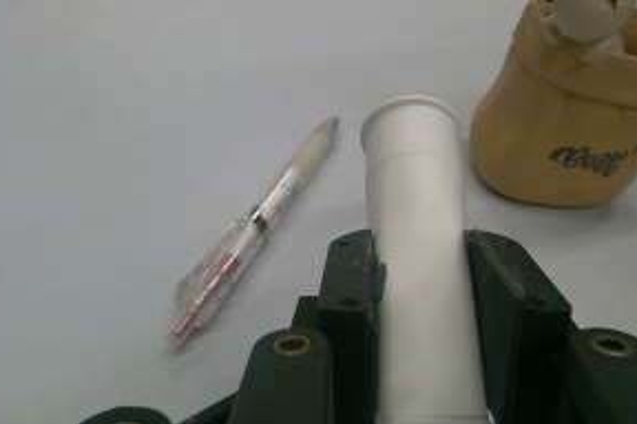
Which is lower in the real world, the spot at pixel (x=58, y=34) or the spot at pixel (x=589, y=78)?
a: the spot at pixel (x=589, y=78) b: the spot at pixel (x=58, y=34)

b

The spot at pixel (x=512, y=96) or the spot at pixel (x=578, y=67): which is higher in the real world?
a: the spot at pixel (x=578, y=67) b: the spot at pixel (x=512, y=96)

a

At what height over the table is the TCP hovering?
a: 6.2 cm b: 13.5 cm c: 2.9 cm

a

